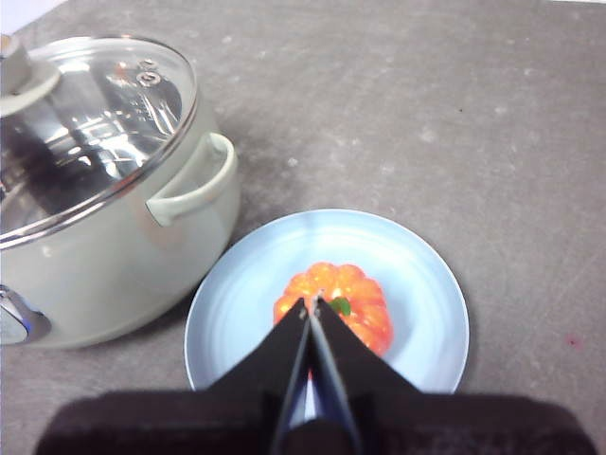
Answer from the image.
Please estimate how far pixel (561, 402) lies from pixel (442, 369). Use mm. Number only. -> 75
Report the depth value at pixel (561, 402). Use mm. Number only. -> 273
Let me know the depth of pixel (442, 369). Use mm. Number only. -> 285
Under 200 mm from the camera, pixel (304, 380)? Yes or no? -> yes
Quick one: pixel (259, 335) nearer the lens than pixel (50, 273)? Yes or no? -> no
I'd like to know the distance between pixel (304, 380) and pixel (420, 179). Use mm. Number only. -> 326
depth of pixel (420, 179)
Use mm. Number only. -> 411
